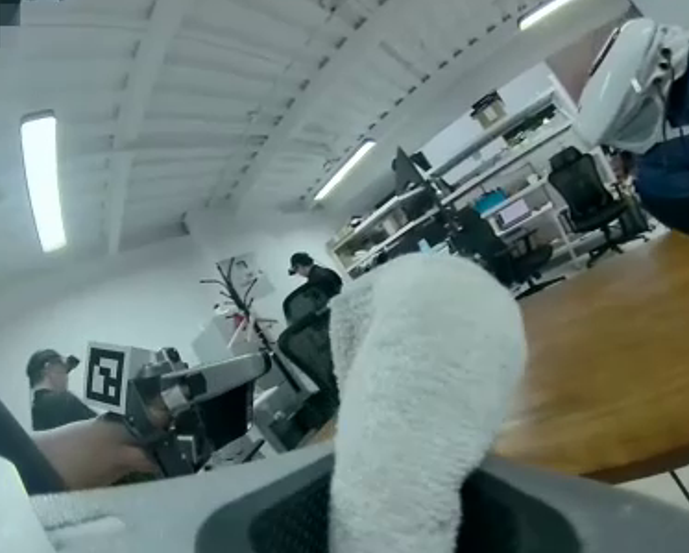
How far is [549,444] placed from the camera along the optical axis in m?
0.220

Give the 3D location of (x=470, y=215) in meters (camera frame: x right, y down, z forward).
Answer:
(1.246, -0.638, 2.607)

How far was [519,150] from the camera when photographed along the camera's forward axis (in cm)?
271.2

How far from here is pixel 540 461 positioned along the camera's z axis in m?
0.208

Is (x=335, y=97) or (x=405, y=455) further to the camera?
(x=335, y=97)

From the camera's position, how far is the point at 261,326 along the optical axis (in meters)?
2.036

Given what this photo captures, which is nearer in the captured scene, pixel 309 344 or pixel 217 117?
pixel 309 344

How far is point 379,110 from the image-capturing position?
341.5 centimetres

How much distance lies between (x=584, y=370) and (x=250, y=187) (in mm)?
3495

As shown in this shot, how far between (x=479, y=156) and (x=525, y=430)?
3.898 metres

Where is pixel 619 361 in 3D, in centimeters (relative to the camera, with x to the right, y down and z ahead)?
(35.6, 10.7, 24.7)

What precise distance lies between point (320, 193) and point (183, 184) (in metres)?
1.776

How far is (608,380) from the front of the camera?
235mm

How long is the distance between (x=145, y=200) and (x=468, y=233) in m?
3.251

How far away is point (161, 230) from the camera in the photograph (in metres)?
3.043

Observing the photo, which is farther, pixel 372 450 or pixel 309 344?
pixel 309 344

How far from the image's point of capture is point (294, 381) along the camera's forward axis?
1.917m
